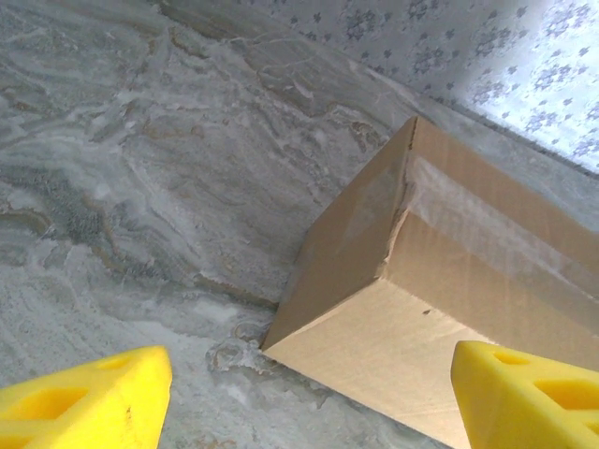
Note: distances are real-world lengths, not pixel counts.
direct distance pixel (563, 75)–pixel (369, 36):
11.6 in.
depth separation pixel (528, 309) to pixel (369, 36):
13.1 in.
nearer to lens (pixel (307, 122) / pixel (563, 75)):
Pixel (307, 122).
further back: pixel (249, 361) or pixel (442, 379):
Pixel (249, 361).
